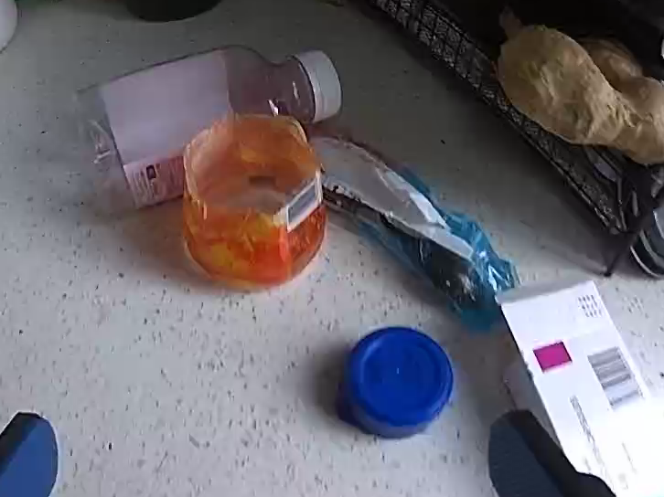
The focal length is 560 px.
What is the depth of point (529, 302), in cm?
20.5
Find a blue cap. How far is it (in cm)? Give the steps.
Position in the image: (400, 373)
Endpoints: (343, 372), (451, 393)
Size in the image = √((451 − 343)² + (393 − 372)²) = 110 px
Real size ≈ 4.1 cm
Depth = focal length × real size / size in the image = 560 × 4.1 / 110 = 20.9 cm
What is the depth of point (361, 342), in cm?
20.7
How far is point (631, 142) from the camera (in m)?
0.200
